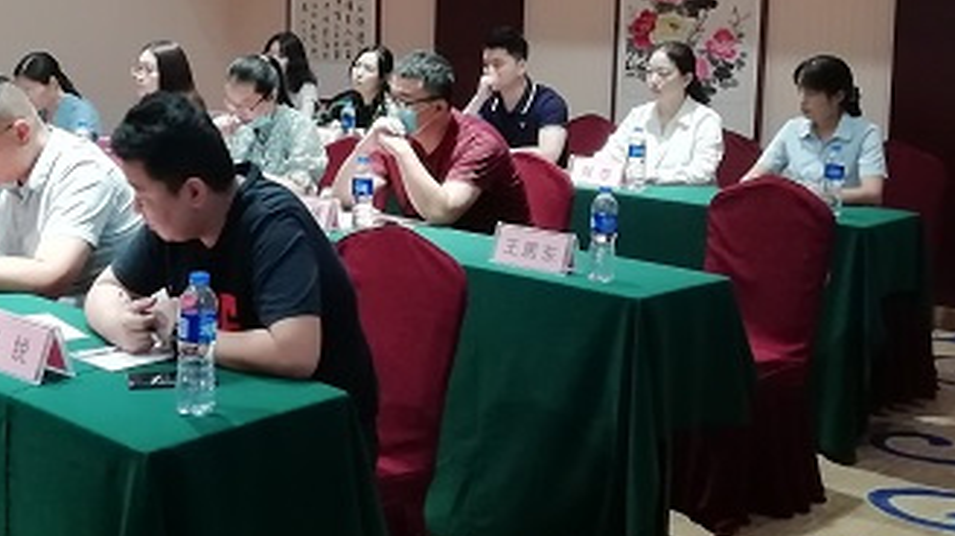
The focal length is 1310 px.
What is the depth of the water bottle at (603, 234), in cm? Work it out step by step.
Opposite edges: (605, 186), (600, 282)
True span ≈ 24.2 cm
Span in pixels = sqrt((605 - 600)^2 + (282 - 186)^2) = 96 px
Distance from the camera = focal length * true span / span in pixels = 1310 * 24.2 / 96 = 330.2 cm
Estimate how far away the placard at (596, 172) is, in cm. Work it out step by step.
Opposite edges: (568, 169), (624, 169)
True span ≈ 21.3 cm
Span in pixels = 624 - 568 = 56 px
Distance from the camera = focal length * true span / span in pixels = 1310 * 21.3 / 56 = 498.3 cm
